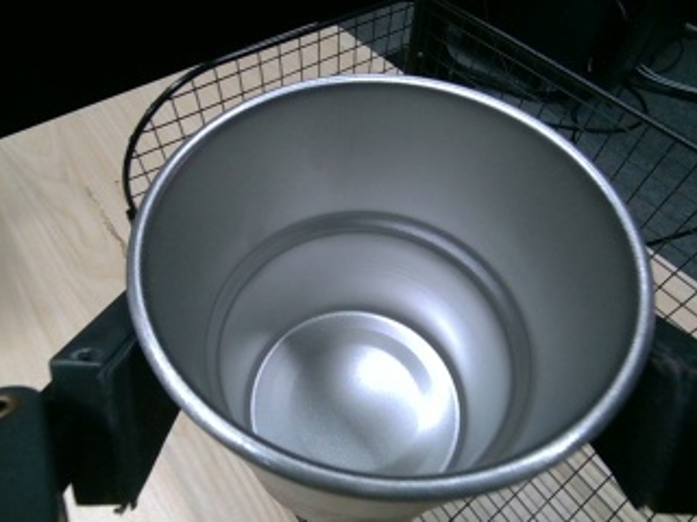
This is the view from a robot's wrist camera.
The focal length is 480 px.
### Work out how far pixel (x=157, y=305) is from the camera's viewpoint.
6.5 cm.

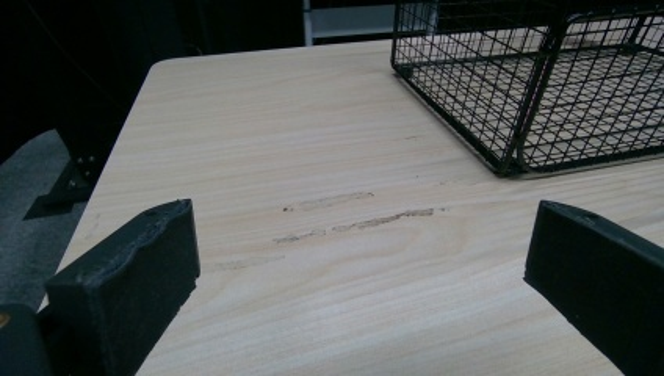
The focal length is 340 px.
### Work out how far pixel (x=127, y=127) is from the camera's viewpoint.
29.3 cm.

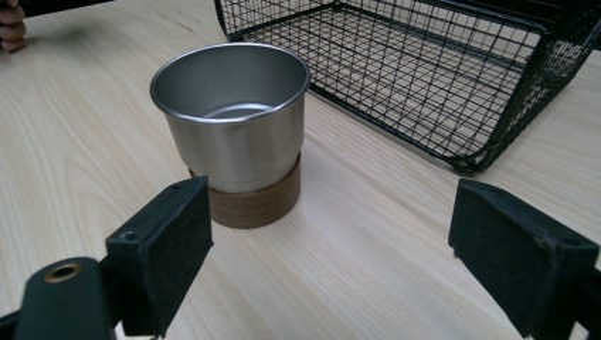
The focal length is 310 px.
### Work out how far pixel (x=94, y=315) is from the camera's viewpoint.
4.7 cm.

